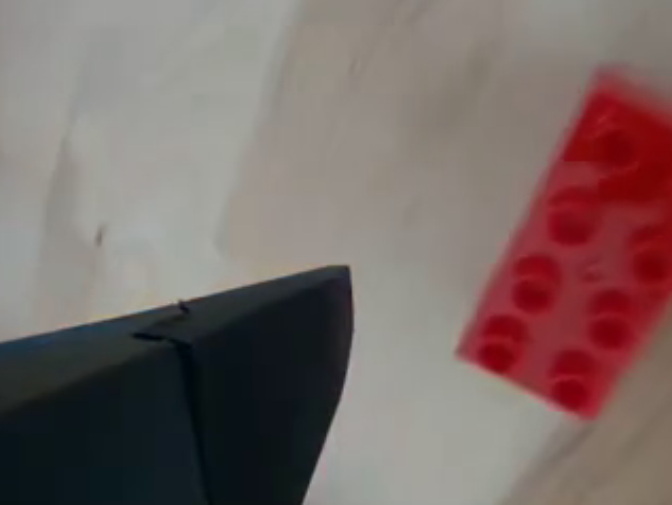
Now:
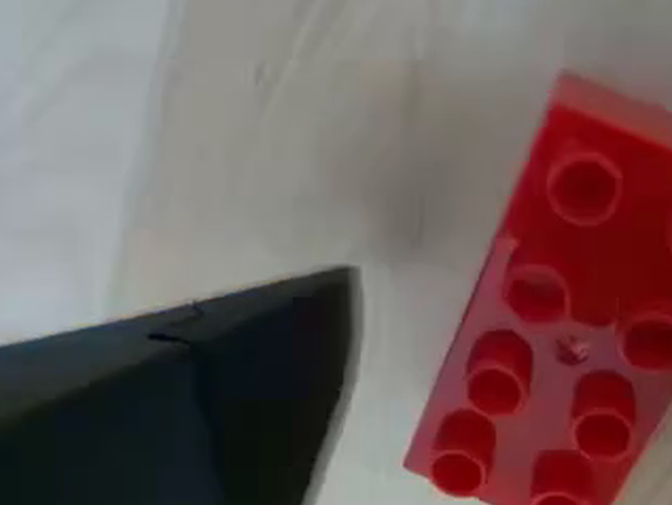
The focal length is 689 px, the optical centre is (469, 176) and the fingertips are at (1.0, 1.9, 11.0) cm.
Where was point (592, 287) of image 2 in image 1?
[610, 224]
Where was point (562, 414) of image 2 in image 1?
[579, 318]
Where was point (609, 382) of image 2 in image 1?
[617, 295]
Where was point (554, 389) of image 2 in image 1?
[575, 299]
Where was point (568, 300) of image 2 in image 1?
[591, 234]
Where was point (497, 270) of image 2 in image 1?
[541, 205]
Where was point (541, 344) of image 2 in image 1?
[568, 266]
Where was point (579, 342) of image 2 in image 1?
[597, 265]
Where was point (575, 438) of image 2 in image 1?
[588, 335]
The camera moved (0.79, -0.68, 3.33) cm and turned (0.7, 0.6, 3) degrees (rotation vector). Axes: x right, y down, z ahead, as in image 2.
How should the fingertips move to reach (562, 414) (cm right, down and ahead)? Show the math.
Match in image 1: (579, 318)
Lens distortion: small
Corrected for the turn = (579, 318) rotated by (-0.7, -0.6, -3) degrees = (579, 321)
Parallax in y = 321 − 414 = -93 px
Pixels from centre = 321 − 176 = 145 px
Depth = (focal length × move down − pixels from centre × move ahead) ÷ parallax = (689 × (-0.68) − 145 × 3.33) ÷ (-93) = (-468.52 − 482.85) ÷ (-93) = -951.37 ÷ (-93) = 10.2 cm
Right of the camera = (x − centre x) × depth ÷ focal length = (562 − 469) × 10.2 ÷ 689 = 1.4 cm
Down from the camera = (y − centre y) × depth ÷ focal length = (414 − 176) × 10.2 ÷ 689 = 3.5 cm
From the fingertips = (right, down, depth) − fingertips = (1.4, 3.5, 10.2) − (1.0, 1.9, 11.0) = (0.4, 1.6, -0.8) cm
Between the fingers? maybe
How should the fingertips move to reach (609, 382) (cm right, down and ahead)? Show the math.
Match in image 1: (617, 295)
Lens distortion: small
Corrected for the turn = (617, 295) rotated by (-0.7, -0.6, -3) degrees = (616, 296)
Parallax in y = 296 − 382 = -86 px
Pixels from centre = 296 − 176 = 120 px
Depth = (focal length × move down − pixels from centre × move ahead) ÷ parallax = (689 × (-0.68) − 120 × 3.33) ÷ (-86) = (-468.52 − 399.6) ÷ (-86) = -868.12 ÷ (-86) = 10.1 cm
Right of the camera = (x − centre x) × depth ÷ focal length = (609 − 469) × 10.1 ÷ 689 = 2.1 cm
Down from the camera = (y − centre y) × depth ÷ focal length = (382 − 176) × 10.1 ÷ 689 = 3.0 cm
From the fingertips = (right, down, depth) − fingertips = (2.1, 3.0, 10.1) − (1.0, 1.9, 11.0) = (1.1, 1.1, -0.9) cm
Between the fingers? yes
